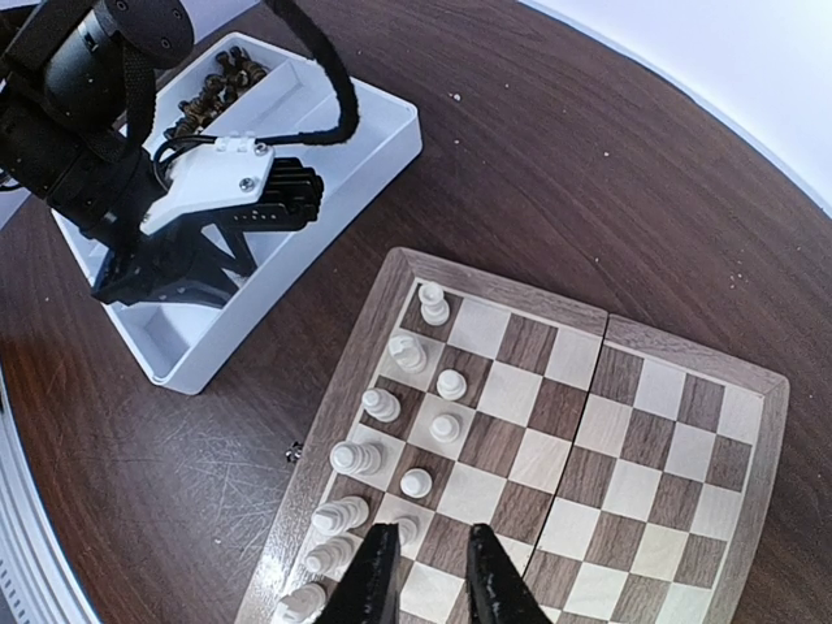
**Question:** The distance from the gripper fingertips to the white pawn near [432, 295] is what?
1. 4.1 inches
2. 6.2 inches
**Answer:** 2. 6.2 inches

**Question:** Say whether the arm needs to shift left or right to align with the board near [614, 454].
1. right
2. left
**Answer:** 1. right

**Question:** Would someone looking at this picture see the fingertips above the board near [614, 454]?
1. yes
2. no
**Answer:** 2. no

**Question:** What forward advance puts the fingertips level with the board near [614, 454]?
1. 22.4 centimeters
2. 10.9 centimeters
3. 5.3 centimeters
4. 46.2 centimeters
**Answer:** 2. 10.9 centimeters

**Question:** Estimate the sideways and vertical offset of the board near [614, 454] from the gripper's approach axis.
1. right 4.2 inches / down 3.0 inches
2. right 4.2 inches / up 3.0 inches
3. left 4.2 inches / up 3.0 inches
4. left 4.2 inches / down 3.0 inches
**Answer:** 1. right 4.2 inches / down 3.0 inches

